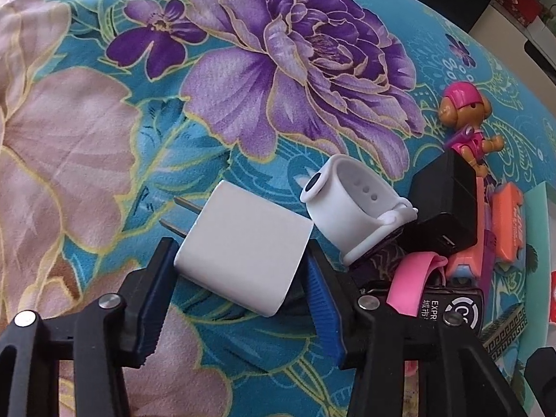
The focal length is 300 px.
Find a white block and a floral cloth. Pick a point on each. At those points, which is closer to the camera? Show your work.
White block: pixel (242, 250), depth ≈ 10.1 cm
Floral cloth: pixel (164, 58), depth ≈ 17.3 cm
Depths: 10.1 < 17.3
Closer to the camera: white block
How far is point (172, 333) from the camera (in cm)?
10.8
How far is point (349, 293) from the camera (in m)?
0.081
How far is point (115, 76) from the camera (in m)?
0.162
